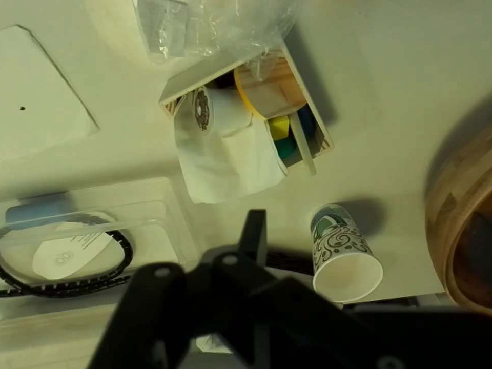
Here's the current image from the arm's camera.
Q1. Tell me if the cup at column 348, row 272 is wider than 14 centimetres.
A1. no

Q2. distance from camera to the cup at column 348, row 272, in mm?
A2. 494 millimetres

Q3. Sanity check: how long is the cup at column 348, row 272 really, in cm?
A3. 12.2 centimetres

